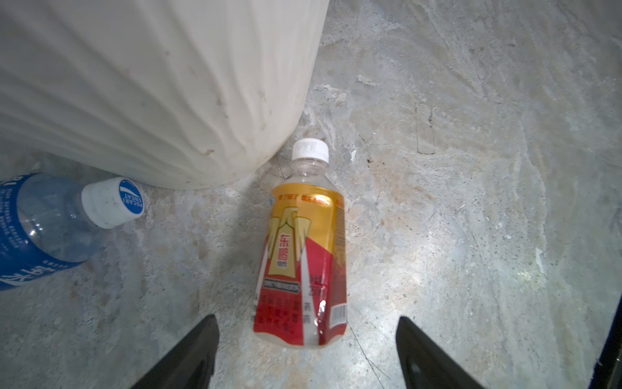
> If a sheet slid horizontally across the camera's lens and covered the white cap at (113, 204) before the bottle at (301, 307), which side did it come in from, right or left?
left
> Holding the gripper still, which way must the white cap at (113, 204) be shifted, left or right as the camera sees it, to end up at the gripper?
right
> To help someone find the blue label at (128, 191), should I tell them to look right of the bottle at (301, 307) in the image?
no
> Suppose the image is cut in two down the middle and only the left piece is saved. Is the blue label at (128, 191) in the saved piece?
yes
